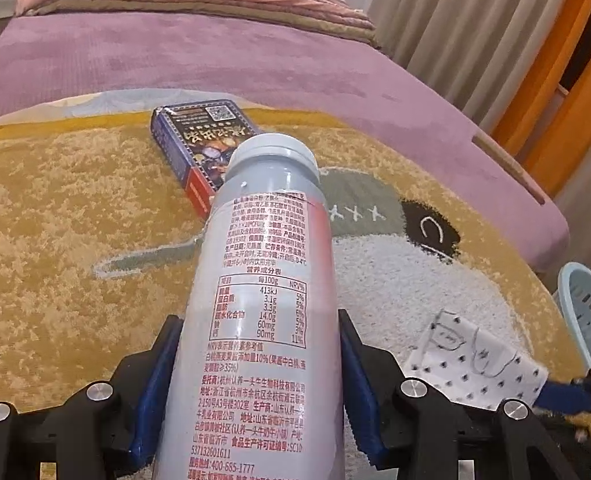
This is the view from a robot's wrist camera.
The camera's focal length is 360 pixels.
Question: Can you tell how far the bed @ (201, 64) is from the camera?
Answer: Approx. 808 mm.

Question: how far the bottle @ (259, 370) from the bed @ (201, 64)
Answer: Approx. 900 mm.

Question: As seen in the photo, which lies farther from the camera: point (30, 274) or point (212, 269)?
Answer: Point (30, 274).

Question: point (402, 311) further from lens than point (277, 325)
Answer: Yes.

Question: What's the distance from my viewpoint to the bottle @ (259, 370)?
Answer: Approx. 79 mm.

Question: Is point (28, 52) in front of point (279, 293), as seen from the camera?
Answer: No.

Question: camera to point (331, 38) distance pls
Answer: Approx. 1484 mm.

